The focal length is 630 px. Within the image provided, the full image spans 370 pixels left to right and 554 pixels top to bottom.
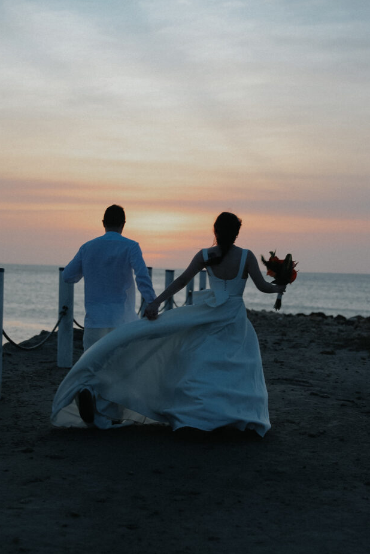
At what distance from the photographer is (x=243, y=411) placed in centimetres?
541

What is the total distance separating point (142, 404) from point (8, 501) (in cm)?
179

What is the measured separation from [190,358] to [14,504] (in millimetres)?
2092

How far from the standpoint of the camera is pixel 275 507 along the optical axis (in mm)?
4017

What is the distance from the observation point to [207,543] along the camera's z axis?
341cm

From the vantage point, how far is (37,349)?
11.2 metres

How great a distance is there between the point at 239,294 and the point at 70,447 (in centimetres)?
198

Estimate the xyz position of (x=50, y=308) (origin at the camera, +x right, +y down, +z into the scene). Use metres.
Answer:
(-7.92, 1.85, 36.98)

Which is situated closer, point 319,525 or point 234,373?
point 319,525

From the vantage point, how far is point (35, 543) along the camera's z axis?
10.8 feet

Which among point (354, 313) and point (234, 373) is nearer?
point (234, 373)

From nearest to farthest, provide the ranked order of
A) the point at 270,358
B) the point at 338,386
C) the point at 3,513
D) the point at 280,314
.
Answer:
the point at 3,513, the point at 338,386, the point at 270,358, the point at 280,314

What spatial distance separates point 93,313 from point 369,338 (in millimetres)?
9447

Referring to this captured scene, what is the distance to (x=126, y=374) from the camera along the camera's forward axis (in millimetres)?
5570

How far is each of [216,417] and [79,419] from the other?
4.21 ft

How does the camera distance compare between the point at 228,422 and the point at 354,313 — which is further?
the point at 354,313

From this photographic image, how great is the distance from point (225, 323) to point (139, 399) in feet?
3.32

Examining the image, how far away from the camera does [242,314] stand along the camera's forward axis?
5658 mm

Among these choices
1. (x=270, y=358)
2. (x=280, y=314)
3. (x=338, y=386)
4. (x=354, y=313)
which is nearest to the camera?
(x=338, y=386)

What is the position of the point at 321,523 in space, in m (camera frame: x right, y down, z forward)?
(0.82, 1.48, 3.78)

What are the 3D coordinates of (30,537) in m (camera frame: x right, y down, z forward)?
(-0.83, 1.40, 3.35)

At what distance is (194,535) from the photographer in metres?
3.50

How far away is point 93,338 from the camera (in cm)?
619
